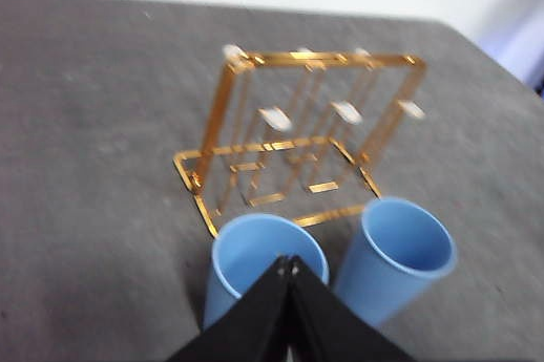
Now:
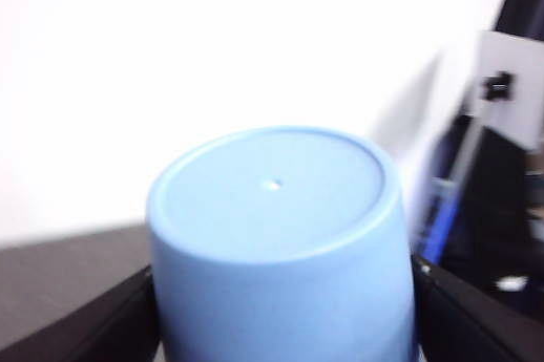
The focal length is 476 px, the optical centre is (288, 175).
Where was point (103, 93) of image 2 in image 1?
out of view
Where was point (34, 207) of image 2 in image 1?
out of view
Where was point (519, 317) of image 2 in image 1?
on the gripper
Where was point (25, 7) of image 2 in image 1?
out of view
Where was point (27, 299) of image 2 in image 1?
[259, 34]
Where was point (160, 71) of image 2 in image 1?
out of view
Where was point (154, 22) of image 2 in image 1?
out of view
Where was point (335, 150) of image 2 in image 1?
out of view
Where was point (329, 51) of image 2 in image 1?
out of view
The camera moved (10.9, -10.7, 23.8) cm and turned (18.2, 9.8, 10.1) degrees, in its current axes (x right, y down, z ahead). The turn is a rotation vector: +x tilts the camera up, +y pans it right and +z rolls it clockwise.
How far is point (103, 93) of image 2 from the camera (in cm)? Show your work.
Same point in image 1: out of view, so can't triangulate
Estimated depth ≈ 65.6 cm
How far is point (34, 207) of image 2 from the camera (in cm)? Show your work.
Same point in image 1: out of view, so can't triangulate
Estimated depth ≈ 65.8 cm
